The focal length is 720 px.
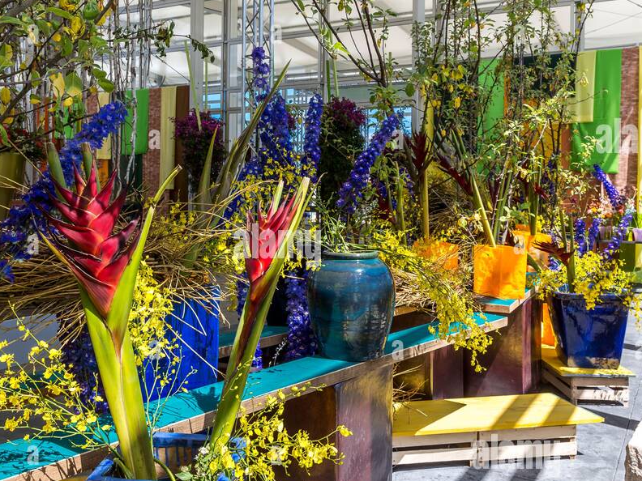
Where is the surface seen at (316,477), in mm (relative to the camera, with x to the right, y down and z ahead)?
(-13, 706, 2103)

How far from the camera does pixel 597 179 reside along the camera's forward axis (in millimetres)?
4622

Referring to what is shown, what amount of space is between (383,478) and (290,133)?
121 cm

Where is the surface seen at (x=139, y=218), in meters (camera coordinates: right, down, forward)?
(-0.42, -0.05, 1.62)

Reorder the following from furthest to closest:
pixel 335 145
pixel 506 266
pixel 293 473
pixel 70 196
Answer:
pixel 335 145, pixel 506 266, pixel 293 473, pixel 70 196

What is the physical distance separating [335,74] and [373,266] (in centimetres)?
170

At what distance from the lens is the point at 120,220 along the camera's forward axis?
1.79 m

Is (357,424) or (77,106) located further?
(357,424)

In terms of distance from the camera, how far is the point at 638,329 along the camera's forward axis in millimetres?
6116

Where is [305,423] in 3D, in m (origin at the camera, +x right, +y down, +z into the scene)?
(-0.05, 0.55, 2.10)

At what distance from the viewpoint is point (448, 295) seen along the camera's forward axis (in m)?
2.45

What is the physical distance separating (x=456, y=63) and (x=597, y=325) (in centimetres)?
163

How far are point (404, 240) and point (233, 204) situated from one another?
126 cm

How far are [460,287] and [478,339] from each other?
30 cm

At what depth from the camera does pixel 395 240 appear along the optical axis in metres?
2.41

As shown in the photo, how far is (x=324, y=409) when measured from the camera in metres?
2.07

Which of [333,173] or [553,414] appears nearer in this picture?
[553,414]

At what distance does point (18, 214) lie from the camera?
1375mm

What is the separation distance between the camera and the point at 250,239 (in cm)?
138

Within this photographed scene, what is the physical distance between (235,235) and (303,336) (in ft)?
1.98

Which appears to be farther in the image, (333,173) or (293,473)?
(333,173)

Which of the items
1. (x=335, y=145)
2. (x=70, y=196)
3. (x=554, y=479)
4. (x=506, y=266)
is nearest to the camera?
(x=70, y=196)

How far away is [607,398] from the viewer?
402 cm
